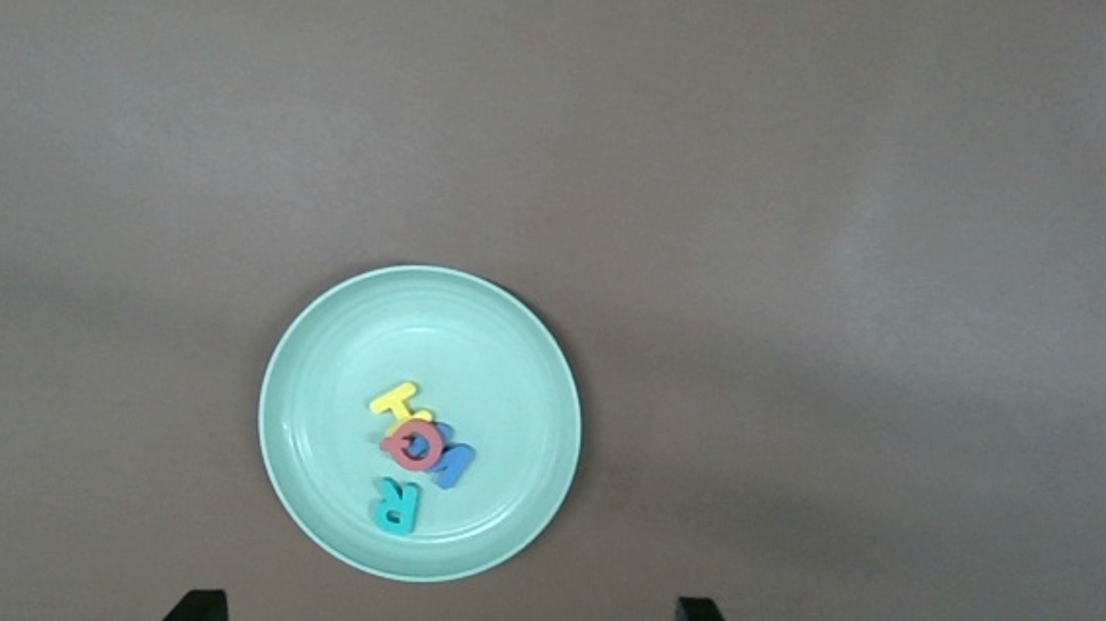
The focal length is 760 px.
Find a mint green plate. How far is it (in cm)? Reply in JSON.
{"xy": [444, 331], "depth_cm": 48.1}
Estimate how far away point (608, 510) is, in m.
0.498
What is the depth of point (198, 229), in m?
0.483
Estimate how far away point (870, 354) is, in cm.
48.0
